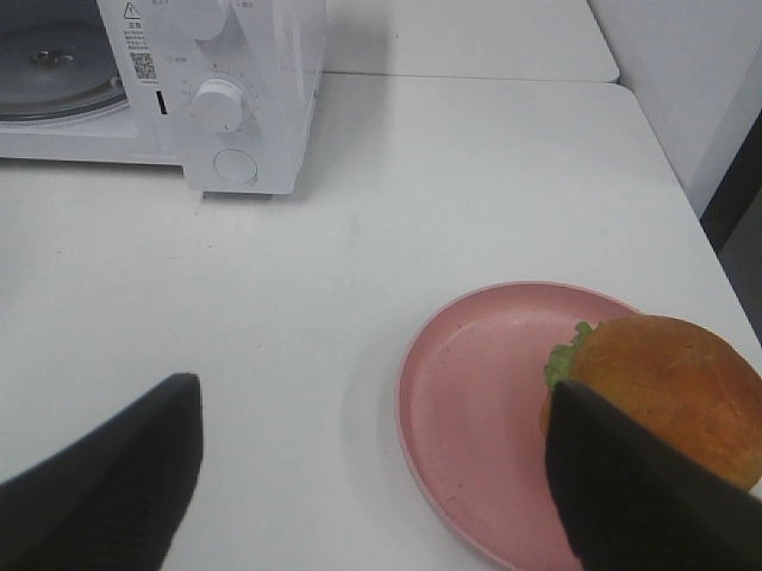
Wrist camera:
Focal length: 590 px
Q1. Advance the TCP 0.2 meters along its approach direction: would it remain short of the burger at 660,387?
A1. no

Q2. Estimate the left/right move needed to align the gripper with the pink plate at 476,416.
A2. right by 6.4 centimeters

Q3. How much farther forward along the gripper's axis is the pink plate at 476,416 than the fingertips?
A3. ~21.3 centimeters

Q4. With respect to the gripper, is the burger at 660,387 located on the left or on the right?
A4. right

